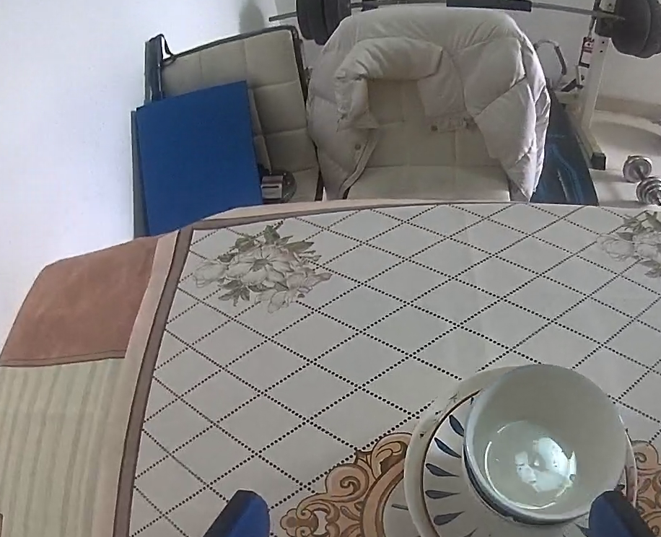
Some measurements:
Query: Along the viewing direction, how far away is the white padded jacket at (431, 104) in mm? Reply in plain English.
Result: 1032 mm, roughly.
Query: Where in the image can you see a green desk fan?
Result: There isn't a green desk fan in this view.
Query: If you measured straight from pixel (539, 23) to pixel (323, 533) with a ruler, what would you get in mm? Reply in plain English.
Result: Best guess: 2232 mm.
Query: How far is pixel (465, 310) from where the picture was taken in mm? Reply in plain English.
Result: 482 mm, roughly.
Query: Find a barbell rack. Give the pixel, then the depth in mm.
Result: (605, 10), 1429 mm
